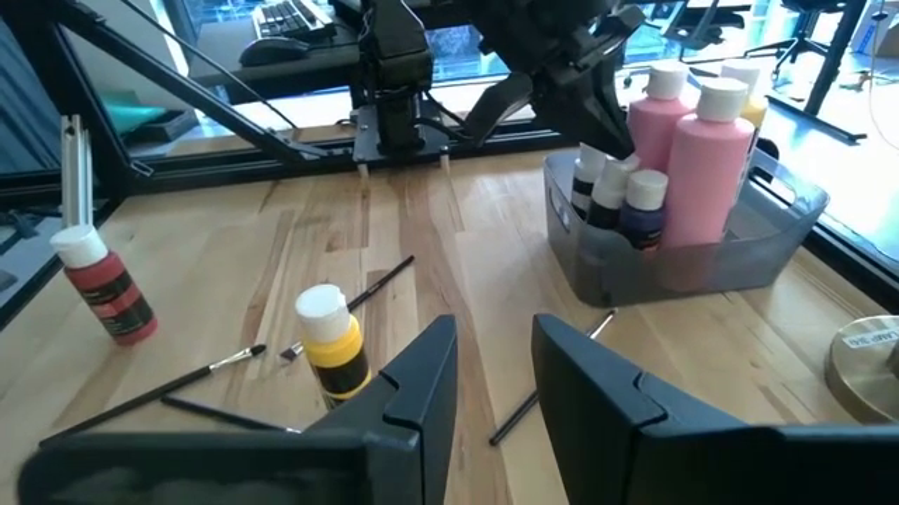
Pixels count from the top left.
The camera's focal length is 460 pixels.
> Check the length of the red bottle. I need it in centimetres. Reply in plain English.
At its longest, the red bottle measures roughly 10.1 cm.
